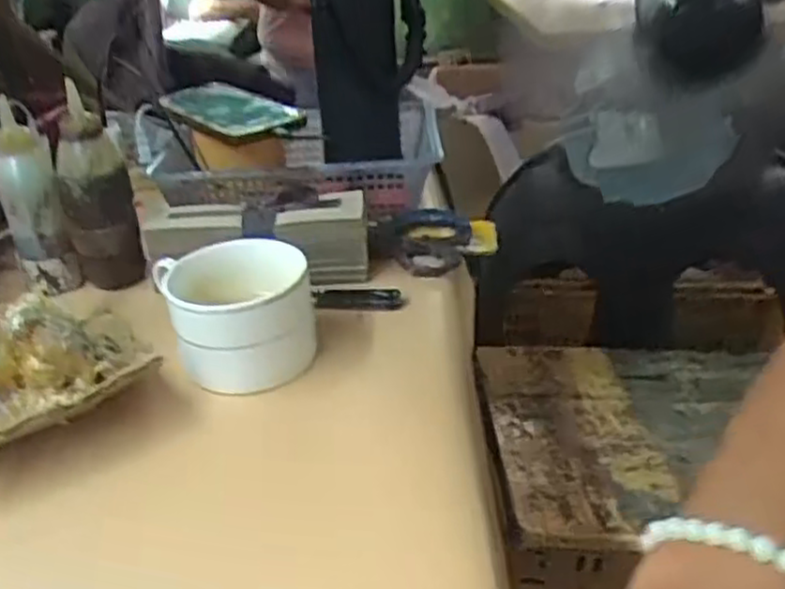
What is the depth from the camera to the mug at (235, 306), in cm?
45.3
